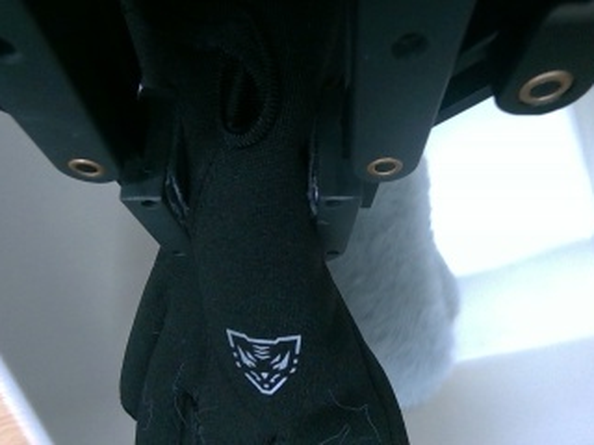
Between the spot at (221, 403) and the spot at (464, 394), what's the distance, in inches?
7.2
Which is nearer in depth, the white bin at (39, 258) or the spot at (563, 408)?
spot at (563, 408)
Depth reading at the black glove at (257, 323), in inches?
3.7
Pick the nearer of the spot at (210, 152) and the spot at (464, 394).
spot at (210, 152)
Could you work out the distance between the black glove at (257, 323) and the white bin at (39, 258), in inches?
9.7
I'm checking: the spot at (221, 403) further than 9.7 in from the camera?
No.
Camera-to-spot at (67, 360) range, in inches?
11.7
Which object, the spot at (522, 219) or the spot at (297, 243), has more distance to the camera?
spot at (522, 219)
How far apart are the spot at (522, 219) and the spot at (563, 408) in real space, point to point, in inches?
4.4
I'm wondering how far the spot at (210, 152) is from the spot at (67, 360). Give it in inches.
11.3
